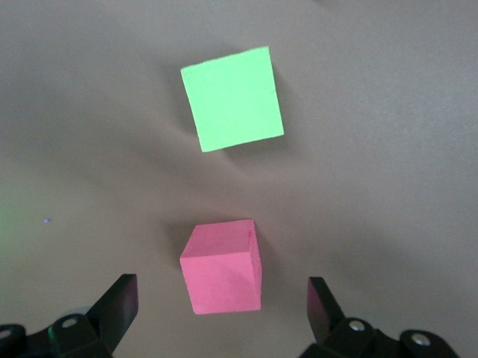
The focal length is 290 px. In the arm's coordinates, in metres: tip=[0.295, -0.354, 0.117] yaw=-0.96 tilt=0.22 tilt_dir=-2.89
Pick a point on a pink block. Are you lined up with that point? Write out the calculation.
Pink block: pixel (219, 260)
Where the gripper would land: (240, 208)
Gap right in the picture ≈ -0.013 m
Gap up in the picture ≈ -0.022 m
Picture right, in the arm's axes = (cos(yaw), sin(yaw)) = (cos(-0.96), sin(-0.96)) = (0.574, -0.819)
Picture up, in the arm's axes = (-sin(yaw), cos(yaw)) = (0.819, 0.574)
Move = gap right × picture right + gap up × picture up = -0.013 × (0.574, -0.819) + (-0.022) × (0.819, 0.574) = (-0.025, -0.002) m
Target = tip + move = (0.295, -0.354) + (-0.025, -0.002) = (0.270, -0.356) m
Distance to move = √((-0.025)² + (-0.002)²) = 0.025 m
Lined up (within 0.02 m)? 0.025 ≥ 0.02, so no
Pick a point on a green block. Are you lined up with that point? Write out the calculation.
Green block: pixel (229, 89)
Where the gripper would land: (240, 208)
Gap right in the picture ≈ -0.001 m
Gap up in the picture ≈ 0.110 m
Picture right, in the arm's axes = (cos(yaw), sin(yaw)) = (cos(-0.96), sin(-0.96)) = (0.574, -0.819)
Picture up, in the arm's axes = (-sin(yaw), cos(yaw)) = (0.819, 0.574)
Move = gap right × picture right + gap up × picture up = -0.001 × (0.574, -0.819) + 0.110 × (0.819, 0.574) = (0.090, 0.064) m
Target = tip + move = (0.295, -0.354) + (0.090, 0.064) = (0.385, -0.290) m
Distance to move = √(0.090² + 0.064²) = 0.110 m
Lined up (within 0.02 m)? 0.110 ≥ 0.02, so no
